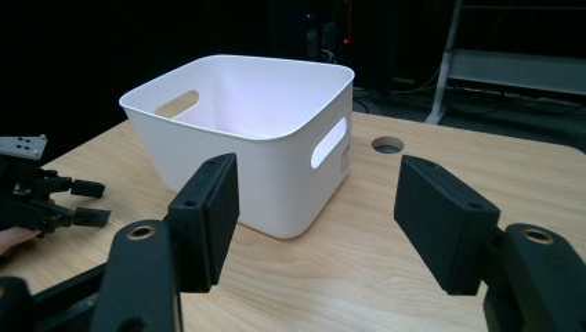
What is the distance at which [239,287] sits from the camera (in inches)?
12.27

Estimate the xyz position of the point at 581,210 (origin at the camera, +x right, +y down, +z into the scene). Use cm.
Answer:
(32.4, 5.1, 33.6)

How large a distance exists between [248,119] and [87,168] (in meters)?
0.299

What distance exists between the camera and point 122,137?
60.0 cm

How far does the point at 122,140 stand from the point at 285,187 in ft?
1.492

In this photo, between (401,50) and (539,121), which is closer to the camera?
(539,121)

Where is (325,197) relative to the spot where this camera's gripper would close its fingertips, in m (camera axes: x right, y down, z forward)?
(0.031, 0.031, 0.250)

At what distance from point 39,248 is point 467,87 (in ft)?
7.209

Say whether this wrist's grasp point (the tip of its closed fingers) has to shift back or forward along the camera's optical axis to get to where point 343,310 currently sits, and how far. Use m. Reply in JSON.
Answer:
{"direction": "forward", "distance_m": 0.167}

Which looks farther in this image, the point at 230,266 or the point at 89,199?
the point at 89,199

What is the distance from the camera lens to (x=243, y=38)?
1407 mm

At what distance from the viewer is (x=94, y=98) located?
947 mm

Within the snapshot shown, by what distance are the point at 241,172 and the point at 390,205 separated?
196mm

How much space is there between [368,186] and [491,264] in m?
0.344

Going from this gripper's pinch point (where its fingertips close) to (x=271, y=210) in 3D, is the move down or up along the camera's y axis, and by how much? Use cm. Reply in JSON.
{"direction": "down", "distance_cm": 4.0}

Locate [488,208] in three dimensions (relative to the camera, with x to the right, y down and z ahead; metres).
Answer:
(0.045, 0.010, 0.068)

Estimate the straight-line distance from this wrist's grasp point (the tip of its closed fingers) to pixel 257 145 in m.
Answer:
0.153

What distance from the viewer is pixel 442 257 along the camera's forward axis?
77mm

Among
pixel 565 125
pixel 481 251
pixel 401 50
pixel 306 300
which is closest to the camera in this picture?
pixel 481 251

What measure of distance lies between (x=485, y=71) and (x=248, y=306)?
1.628 meters

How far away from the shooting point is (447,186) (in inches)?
3.10

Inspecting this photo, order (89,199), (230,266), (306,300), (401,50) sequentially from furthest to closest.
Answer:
1. (401,50)
2. (89,199)
3. (230,266)
4. (306,300)

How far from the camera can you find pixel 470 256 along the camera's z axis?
71 mm

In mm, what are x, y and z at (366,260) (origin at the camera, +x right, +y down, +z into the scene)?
(79, 101, 318)

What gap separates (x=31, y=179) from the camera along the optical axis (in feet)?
1.152

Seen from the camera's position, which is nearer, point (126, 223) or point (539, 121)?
point (126, 223)

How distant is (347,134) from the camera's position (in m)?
0.366
